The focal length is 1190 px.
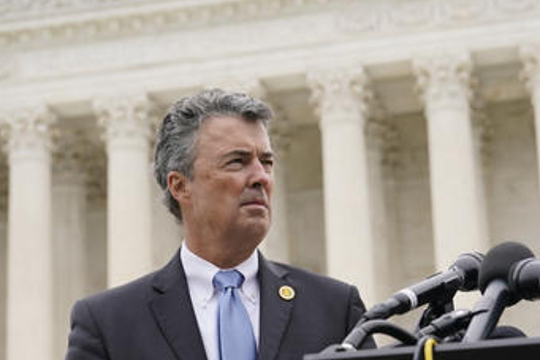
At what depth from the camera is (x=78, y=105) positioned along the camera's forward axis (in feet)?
115

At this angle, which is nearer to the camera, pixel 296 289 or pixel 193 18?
pixel 296 289

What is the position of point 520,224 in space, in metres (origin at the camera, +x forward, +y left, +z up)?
(35.35, -7.50, -1.32)

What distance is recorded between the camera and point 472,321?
121 inches

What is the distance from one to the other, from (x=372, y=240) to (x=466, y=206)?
3.03m

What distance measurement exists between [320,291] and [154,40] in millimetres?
30345

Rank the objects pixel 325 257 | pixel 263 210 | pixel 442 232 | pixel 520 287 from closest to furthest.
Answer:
pixel 520 287 < pixel 263 210 < pixel 442 232 < pixel 325 257

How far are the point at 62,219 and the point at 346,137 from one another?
32.6ft

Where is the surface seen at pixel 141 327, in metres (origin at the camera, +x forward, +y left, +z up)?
(4.88, 0.52, -0.60)

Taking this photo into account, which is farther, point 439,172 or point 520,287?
point 439,172

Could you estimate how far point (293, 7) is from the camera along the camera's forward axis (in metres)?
34.1

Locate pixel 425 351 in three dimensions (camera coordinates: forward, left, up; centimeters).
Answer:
(267, -35, -39)

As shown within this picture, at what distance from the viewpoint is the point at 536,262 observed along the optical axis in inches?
123

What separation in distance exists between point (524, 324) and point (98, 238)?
48.3ft

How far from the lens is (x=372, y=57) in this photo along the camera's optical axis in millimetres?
32792

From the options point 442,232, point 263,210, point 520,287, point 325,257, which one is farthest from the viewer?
point 325,257

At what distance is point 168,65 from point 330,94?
485cm

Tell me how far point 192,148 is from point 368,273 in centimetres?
2642

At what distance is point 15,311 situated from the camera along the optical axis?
3339cm

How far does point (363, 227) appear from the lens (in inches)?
1249

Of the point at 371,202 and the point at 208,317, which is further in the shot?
the point at 371,202

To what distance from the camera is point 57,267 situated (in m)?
36.4

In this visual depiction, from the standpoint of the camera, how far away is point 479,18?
32275mm
